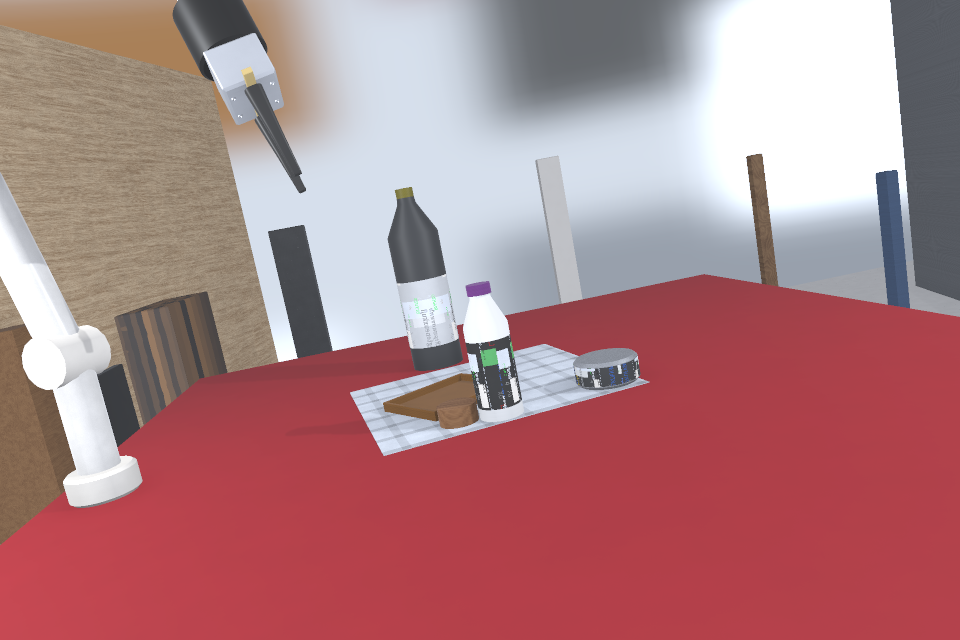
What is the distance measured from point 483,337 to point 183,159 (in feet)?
16.102

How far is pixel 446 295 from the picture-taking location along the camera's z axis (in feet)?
3.994

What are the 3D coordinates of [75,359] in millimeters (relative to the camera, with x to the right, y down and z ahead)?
(-466, 45, 817)

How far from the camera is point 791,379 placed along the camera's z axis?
81.3cm

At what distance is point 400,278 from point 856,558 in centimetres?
87.2

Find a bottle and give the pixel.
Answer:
[423,286]

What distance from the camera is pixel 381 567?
554 millimetres

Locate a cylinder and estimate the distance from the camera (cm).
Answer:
(457, 413), 86.3 cm

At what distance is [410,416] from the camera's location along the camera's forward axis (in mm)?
955

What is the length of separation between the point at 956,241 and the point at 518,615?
16.055 feet

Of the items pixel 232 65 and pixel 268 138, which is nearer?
pixel 232 65

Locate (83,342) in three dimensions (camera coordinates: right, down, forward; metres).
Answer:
(-0.466, 0.026, 0.834)

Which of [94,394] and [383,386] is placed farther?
[383,386]

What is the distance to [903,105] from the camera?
15.705ft

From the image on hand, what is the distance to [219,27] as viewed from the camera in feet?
2.312

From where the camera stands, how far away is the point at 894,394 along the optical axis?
70.9cm

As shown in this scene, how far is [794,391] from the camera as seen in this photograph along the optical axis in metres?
0.772

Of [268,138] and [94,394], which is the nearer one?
[268,138]

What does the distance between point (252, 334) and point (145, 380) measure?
3.081 m
